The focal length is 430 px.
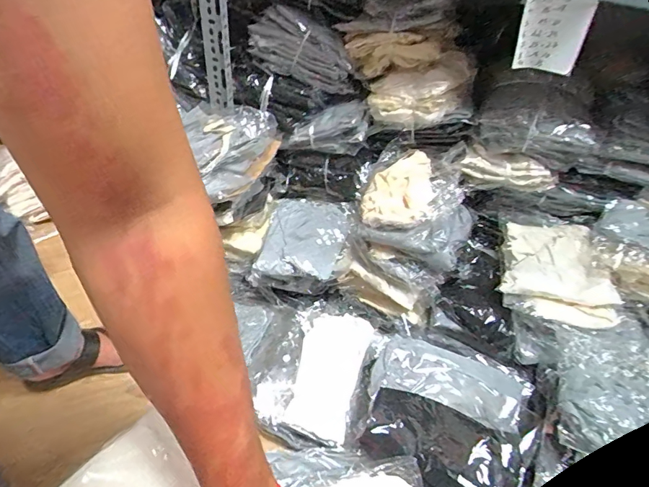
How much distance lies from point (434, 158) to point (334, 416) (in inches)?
22.31

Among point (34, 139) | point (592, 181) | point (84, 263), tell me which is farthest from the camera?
point (592, 181)

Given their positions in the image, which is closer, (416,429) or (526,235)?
(416,429)

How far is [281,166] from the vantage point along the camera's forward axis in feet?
3.524

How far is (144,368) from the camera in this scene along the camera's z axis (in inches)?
10.63

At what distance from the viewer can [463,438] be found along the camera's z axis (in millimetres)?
695

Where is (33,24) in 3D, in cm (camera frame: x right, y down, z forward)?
(-10.8, -8.1, 15.9)

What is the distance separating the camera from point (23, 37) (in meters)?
0.160

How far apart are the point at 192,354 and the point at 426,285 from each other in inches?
25.88

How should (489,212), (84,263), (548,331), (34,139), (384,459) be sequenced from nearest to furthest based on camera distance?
1. (34,139)
2. (84,263)
3. (384,459)
4. (548,331)
5. (489,212)

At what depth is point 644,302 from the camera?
768 millimetres

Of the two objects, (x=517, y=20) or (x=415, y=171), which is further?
(x=415, y=171)

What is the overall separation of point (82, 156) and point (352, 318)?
723 mm

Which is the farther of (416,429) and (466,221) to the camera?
(466,221)

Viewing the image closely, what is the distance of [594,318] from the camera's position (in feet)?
2.517

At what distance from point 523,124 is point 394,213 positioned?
31.4cm

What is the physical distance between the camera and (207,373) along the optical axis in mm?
270

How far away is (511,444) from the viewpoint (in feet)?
2.248

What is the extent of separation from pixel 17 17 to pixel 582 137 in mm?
905

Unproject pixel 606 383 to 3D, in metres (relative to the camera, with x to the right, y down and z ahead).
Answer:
(0.423, 0.211, 0.644)

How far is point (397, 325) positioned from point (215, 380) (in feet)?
2.162

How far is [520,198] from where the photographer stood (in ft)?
3.255

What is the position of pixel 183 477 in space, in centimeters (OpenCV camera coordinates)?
(-14.5, 24.1, 44.1)
